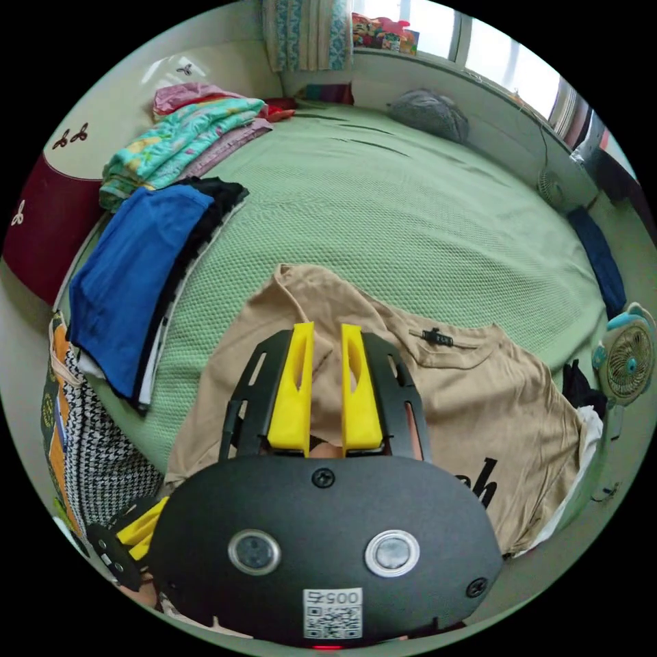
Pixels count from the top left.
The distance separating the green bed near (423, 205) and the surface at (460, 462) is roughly 43.3 cm.
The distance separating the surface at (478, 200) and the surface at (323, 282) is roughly 51.3 cm.
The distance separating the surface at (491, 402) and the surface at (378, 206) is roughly 35.1 cm.
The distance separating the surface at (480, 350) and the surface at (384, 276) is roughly 17.0 cm.
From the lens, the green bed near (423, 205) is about 30.1 cm away.
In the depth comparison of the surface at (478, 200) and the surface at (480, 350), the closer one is the surface at (480, 350).
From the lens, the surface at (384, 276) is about 24.4 cm away.
